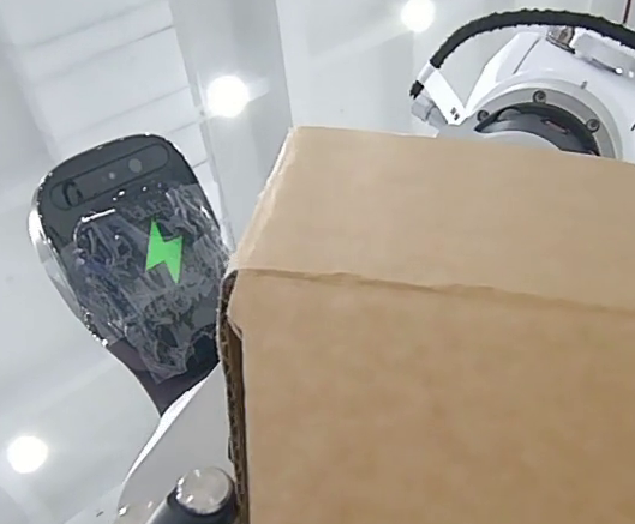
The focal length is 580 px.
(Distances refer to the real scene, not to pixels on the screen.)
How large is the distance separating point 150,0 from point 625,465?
4621mm

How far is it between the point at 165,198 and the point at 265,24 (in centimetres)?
406.9

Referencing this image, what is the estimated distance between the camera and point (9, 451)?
14.923ft

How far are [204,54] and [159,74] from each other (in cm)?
37.6

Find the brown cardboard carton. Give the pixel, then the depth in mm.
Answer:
[576, 457], 62 mm

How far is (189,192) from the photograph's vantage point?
518 mm

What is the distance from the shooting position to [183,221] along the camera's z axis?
1.648ft

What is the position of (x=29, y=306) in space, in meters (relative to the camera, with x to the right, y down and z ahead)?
(-2.201, 0.338, 4.337)

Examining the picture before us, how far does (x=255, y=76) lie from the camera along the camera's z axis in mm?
4504

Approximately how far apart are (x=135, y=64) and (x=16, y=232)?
144.9 cm

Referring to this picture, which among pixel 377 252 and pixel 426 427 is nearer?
pixel 426 427

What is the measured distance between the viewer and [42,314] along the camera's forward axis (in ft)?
14.445

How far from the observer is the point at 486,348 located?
0.246 feet

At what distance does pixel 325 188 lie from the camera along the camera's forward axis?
4.50 inches

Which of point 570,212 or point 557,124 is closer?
point 570,212

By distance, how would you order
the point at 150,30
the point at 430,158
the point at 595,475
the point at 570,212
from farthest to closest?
1. the point at 150,30
2. the point at 430,158
3. the point at 570,212
4. the point at 595,475

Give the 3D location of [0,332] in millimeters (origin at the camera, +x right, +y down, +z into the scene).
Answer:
(-2405, 531, 4280)

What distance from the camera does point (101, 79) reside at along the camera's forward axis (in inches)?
163.00
